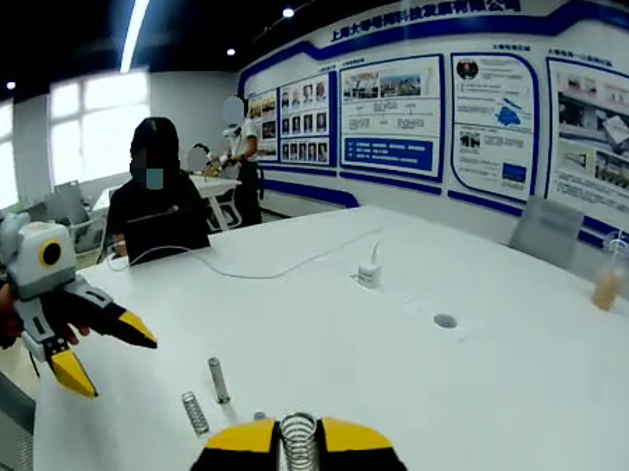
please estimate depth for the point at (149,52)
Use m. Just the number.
3.39
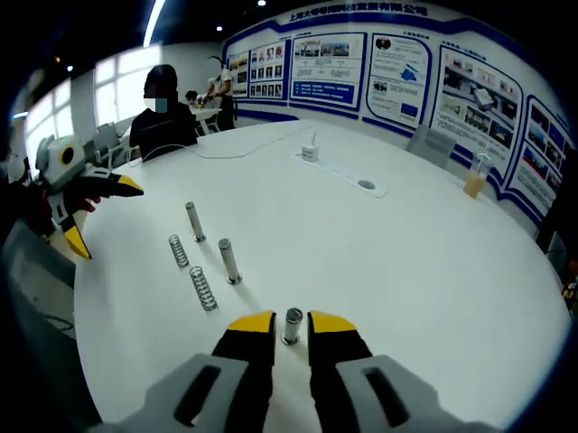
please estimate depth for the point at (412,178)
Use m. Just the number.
0.48
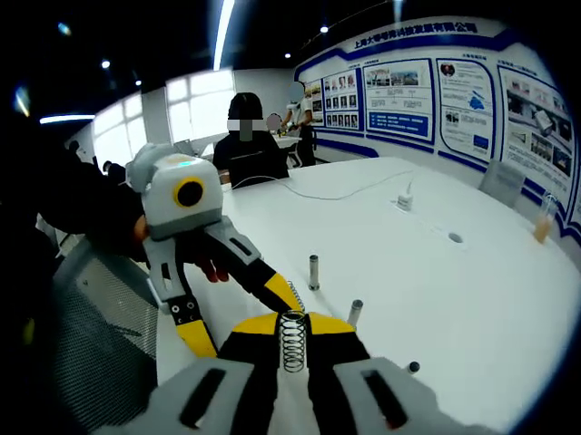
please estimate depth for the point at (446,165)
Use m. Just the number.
1.57
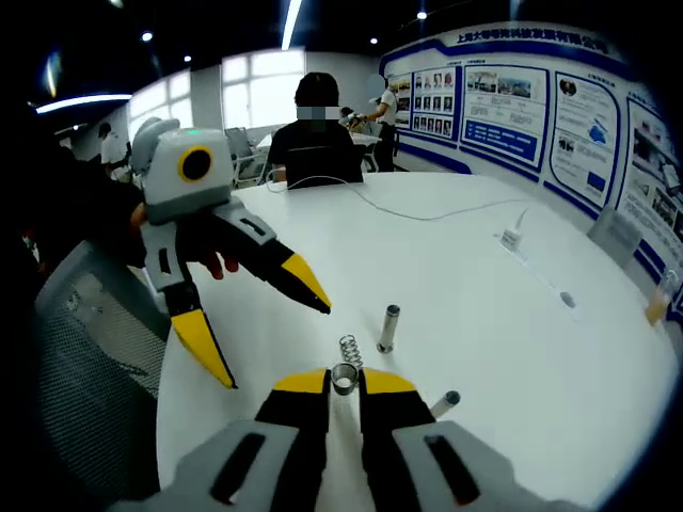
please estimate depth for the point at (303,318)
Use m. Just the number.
0.24
